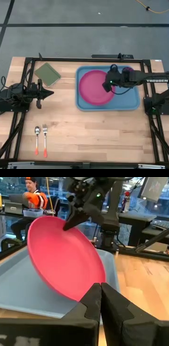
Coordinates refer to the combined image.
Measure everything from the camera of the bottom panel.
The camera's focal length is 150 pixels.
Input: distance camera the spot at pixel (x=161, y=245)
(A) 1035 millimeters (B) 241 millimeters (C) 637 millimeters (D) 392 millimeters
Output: (A)
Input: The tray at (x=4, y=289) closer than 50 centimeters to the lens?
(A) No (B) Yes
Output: (B)
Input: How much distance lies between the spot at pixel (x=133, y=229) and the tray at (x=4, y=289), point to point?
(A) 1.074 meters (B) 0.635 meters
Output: (A)
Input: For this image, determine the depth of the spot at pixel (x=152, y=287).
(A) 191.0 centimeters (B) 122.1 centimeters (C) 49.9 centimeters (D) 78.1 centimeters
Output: (C)
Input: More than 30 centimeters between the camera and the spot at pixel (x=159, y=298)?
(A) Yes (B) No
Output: (A)
